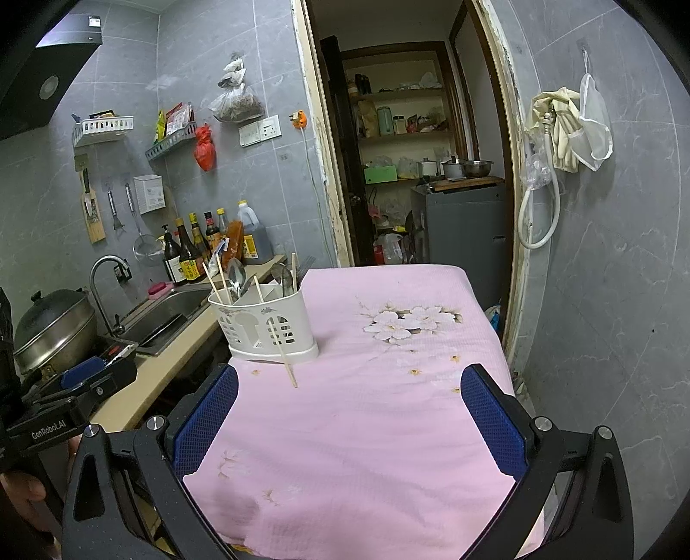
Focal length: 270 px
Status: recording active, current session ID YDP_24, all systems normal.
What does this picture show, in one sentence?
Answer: It shows a gripper's view of a tiled kitchen, with a white utensil holder standing on a pink cloth-covered table.
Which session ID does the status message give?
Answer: YDP_24
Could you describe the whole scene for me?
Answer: This is a kitchen with grey tiled walls, where a table covered in a pink floral cloth holds a white utensil basket. On the left are a sink, a large lidded pot and a row of bottles, and a doorway at the back opens onto shelves and a grey appliance with pots on top. Two gripper fingers with blue pads reach in from the bottom of the view.
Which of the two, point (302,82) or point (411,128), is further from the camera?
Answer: Point (411,128).
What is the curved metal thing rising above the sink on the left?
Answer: A faucet
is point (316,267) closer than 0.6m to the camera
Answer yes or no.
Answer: No.
